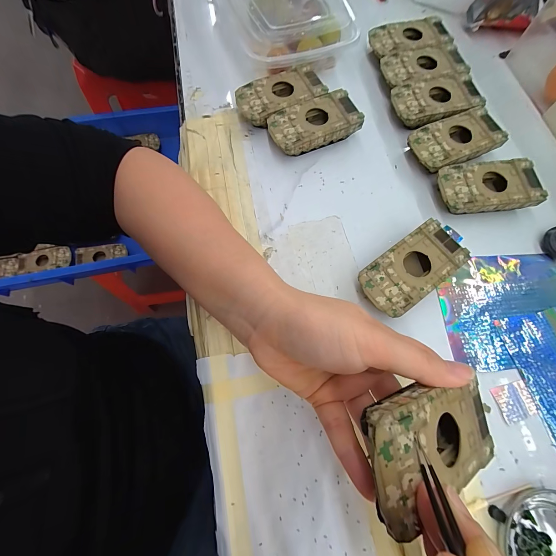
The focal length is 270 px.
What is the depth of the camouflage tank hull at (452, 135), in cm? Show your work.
Edges: (414, 154), (498, 124)
True size ≈ 9.7 cm
Size in pixels = sqrt((498 - 414)^2 + (154 - 124)^2) = 89 px
Depth = focal length * true size / size in pixels = 270 * 9.7 / 89 = 29.4 cm
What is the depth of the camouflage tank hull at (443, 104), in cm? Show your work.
Edges: (394, 112), (474, 85)
True size ≈ 9.8 cm
Size in pixels = sqrt((474 - 394)^2 + (112 - 85)^2) = 84 px
Depth = focal length * true size / size in pixels = 270 * 9.8 / 84 = 31.5 cm
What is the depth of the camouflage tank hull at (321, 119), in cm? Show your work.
Edges: (272, 139), (357, 108)
True size ≈ 10.1 cm
Size in pixels = sqrt((357 - 272)^2 + (139 - 108)^2) = 90 px
Depth = focal length * true size / size in pixels = 270 * 10.1 / 90 = 30.3 cm
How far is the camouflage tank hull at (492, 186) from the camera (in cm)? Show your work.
Edges: (439, 191), (540, 182)
True size ≈ 10.5 cm
Size in pixels = sqrt((540 - 439)^2 + (191 - 182)^2) = 101 px
Depth = focal length * true size / size in pixels = 270 * 10.5 / 101 = 28.1 cm
